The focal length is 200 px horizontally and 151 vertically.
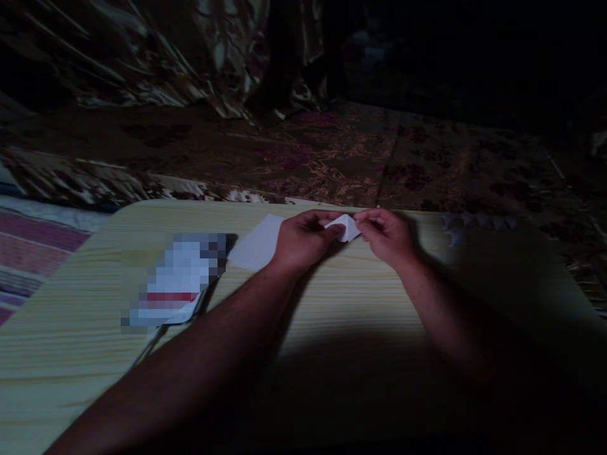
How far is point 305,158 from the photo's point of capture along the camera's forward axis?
2.628 feet

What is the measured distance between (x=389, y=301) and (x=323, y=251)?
14.5 centimetres

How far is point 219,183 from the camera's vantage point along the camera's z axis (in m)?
0.747

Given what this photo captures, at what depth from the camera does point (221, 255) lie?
0.358m

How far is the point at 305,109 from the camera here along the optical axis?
1013mm

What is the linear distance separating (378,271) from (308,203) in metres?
0.418

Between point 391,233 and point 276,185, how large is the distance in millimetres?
539

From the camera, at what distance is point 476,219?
322 millimetres

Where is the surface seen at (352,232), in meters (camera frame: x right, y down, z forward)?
(0.073, 0.011, 0.299)

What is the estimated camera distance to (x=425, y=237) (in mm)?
323

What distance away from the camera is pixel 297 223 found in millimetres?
286

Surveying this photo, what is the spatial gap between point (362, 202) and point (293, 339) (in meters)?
0.506

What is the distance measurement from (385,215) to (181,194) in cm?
81.1

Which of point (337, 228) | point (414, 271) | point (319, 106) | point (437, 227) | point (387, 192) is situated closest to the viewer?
point (414, 271)

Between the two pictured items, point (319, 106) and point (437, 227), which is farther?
point (319, 106)

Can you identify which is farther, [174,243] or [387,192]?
[387,192]

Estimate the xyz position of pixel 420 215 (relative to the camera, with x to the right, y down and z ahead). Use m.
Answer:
(0.228, -0.033, 0.355)

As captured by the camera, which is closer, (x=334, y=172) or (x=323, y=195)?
(x=323, y=195)

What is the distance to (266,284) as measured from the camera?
10.14 inches

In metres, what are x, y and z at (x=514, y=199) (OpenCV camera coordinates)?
(0.768, -0.145, 0.552)

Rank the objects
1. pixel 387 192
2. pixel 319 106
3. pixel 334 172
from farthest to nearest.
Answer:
pixel 319 106 → pixel 334 172 → pixel 387 192

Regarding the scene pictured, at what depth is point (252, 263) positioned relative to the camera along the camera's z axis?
0.347 metres

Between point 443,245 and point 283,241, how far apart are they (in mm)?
267
